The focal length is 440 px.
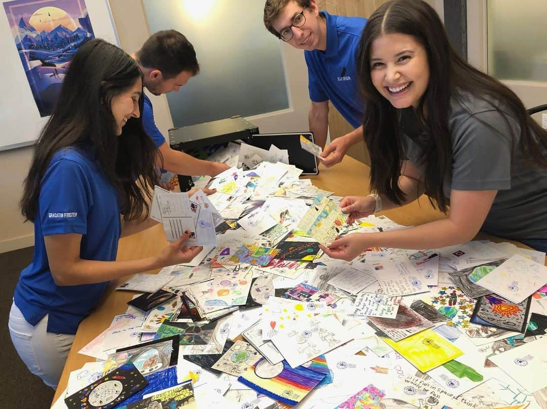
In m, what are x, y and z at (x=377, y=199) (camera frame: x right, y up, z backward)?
(0.35, 0.02, -1.50)

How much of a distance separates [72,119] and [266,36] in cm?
262

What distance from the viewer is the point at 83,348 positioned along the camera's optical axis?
3.82ft

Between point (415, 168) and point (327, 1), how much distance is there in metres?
2.37

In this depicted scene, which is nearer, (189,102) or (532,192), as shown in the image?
(532,192)

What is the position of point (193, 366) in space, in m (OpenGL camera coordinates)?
(-0.19, -0.38, -1.04)

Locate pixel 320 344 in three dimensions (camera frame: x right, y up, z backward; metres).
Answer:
(0.11, -0.33, -1.03)

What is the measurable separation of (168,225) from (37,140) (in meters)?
0.46

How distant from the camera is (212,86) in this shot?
3.58 meters

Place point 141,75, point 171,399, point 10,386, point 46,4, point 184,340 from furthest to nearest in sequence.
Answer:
point 46,4 > point 10,386 > point 141,75 > point 184,340 > point 171,399

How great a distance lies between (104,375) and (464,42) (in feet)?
11.6

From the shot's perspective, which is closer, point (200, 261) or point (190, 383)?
point (190, 383)

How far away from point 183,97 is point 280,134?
166cm

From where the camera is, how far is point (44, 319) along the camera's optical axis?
1305 millimetres

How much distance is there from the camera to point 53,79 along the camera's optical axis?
3510 millimetres

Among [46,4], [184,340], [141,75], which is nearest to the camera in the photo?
[184,340]

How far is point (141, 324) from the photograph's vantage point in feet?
4.05

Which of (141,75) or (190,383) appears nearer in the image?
(190,383)

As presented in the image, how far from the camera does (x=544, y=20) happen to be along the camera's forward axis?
9.62ft

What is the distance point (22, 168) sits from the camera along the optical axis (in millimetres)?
3674

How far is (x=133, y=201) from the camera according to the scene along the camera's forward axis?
1.59 metres

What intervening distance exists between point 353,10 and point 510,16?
1113mm

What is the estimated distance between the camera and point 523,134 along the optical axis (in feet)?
3.72
